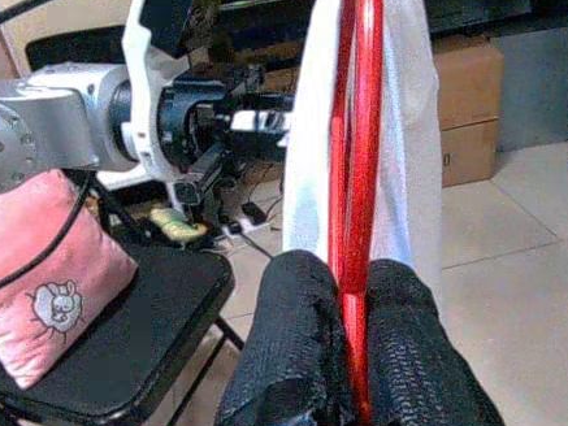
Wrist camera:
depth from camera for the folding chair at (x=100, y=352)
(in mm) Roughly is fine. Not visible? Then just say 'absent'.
821
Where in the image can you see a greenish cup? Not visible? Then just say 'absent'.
absent
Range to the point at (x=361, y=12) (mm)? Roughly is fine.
86
